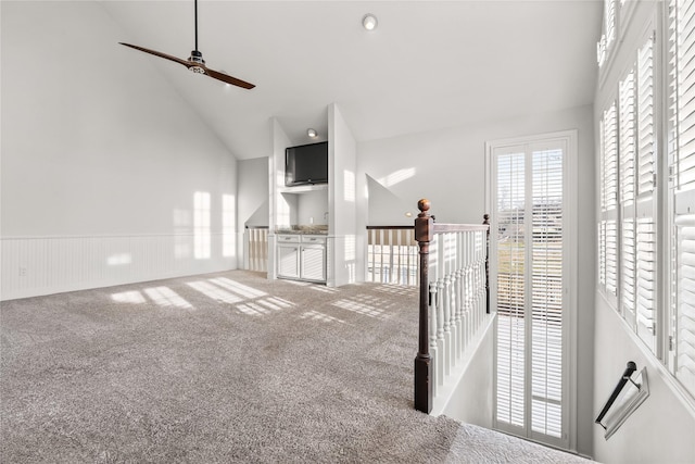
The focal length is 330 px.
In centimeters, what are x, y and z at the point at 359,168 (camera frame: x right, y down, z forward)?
(20, -101, 531)

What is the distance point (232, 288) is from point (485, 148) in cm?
390

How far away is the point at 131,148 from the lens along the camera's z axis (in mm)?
5070

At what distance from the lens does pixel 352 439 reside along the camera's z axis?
135cm

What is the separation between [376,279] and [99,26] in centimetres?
541

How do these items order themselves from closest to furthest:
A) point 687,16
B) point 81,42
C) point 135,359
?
point 687,16
point 135,359
point 81,42

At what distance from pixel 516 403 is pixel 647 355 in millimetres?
2864

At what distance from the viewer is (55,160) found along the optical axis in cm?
427

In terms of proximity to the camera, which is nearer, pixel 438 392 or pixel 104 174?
pixel 438 392

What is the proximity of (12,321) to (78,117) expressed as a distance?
2.80m

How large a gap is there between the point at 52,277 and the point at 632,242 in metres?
5.97

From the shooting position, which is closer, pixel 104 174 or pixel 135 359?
pixel 135 359

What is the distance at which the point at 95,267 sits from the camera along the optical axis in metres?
4.69

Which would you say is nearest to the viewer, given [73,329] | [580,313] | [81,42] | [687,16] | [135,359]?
[687,16]

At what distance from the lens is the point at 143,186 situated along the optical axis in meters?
5.22

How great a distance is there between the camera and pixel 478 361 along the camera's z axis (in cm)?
262

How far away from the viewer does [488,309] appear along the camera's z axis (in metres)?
4.00

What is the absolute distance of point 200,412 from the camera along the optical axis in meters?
1.55

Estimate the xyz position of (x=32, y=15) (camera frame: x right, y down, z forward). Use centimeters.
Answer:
(-382, -262, 401)

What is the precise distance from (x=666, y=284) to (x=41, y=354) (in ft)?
11.7

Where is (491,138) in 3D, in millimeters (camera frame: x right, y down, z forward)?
(1838, -1193, 4234)

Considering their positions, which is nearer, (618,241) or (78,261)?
(618,241)

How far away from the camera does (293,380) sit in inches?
73.1
